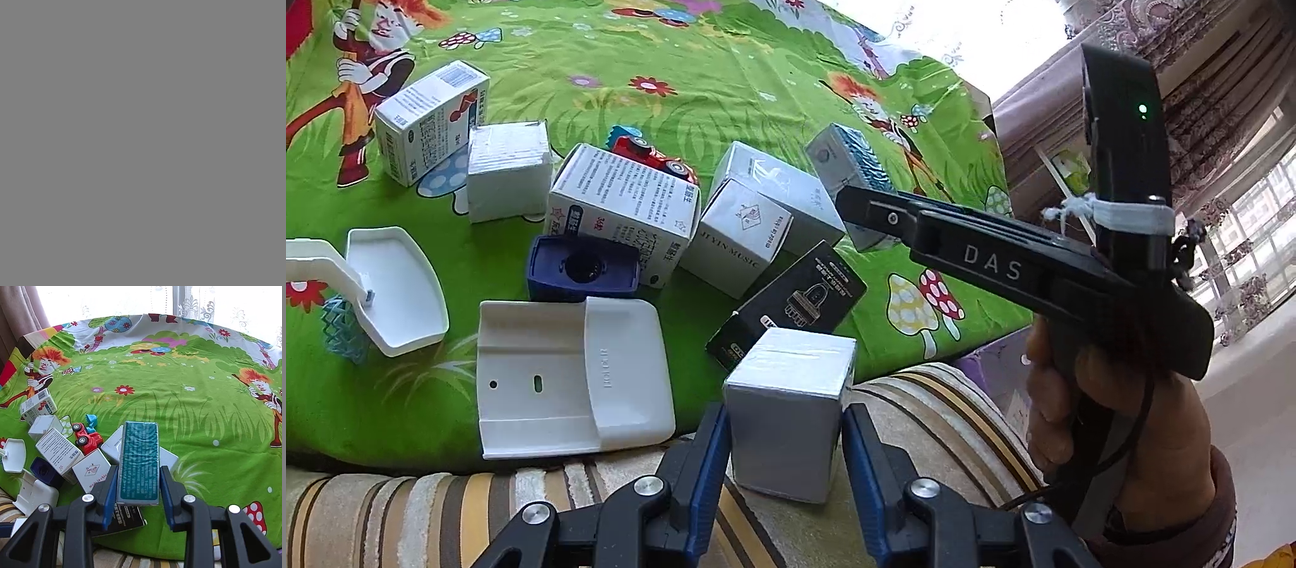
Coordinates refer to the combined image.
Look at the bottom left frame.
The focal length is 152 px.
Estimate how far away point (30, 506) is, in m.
0.143
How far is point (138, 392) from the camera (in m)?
0.278
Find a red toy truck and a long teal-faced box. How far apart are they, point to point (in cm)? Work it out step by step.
Red toy truck: at (88, 438), depth ≈ 18.9 cm
Long teal-faced box: at (138, 463), depth ≈ 11.2 cm
Gap across the image ≈ 6.8 cm
Depth gap = 18.9 - 11.2 = 7.7 cm
Straight-line distance = √(gap across the image² + depth gap²) = √(6.8² + 7.7²) = 10.3 cm
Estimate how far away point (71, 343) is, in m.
0.430
